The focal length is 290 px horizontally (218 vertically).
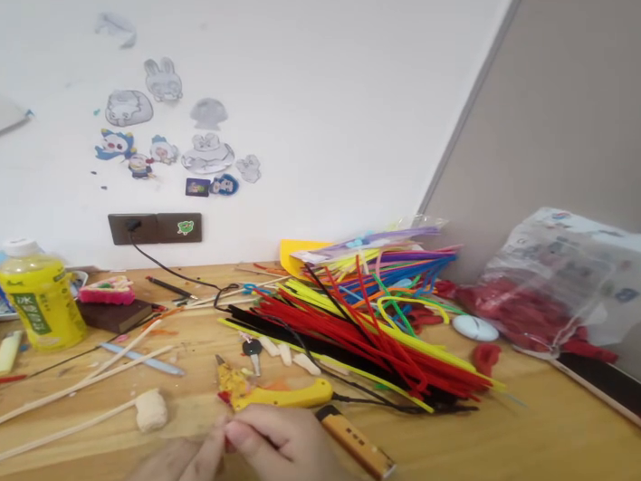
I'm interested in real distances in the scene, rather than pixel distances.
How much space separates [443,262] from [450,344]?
231mm

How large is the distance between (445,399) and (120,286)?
483 mm

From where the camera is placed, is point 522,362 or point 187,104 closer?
point 187,104

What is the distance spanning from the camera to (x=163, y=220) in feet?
1.65

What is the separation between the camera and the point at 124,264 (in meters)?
0.52

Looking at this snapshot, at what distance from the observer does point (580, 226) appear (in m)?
0.50

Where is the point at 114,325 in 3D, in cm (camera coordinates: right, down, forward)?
(-29.1, 16.1, 35.5)

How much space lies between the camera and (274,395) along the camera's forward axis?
31.4 cm

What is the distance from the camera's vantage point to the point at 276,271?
61.8cm

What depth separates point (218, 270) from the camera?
58.9cm

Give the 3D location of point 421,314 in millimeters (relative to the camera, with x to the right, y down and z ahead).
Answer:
(159, 164, 536)

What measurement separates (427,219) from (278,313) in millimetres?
456

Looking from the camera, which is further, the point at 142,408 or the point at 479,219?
the point at 479,219

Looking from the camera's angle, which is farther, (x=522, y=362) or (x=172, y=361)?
(x=522, y=362)

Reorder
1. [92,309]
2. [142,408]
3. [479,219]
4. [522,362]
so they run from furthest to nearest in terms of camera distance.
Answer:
[479,219], [522,362], [92,309], [142,408]

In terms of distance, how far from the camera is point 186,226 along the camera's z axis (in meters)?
0.53

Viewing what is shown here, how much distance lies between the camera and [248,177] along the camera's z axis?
1.762 ft

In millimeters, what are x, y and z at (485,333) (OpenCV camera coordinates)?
(242, 191, 516)

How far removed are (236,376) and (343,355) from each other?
148mm

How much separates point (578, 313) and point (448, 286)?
0.24 m

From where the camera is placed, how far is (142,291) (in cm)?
46.8

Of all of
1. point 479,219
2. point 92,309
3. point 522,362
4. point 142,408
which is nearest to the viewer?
point 142,408

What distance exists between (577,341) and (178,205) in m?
0.66
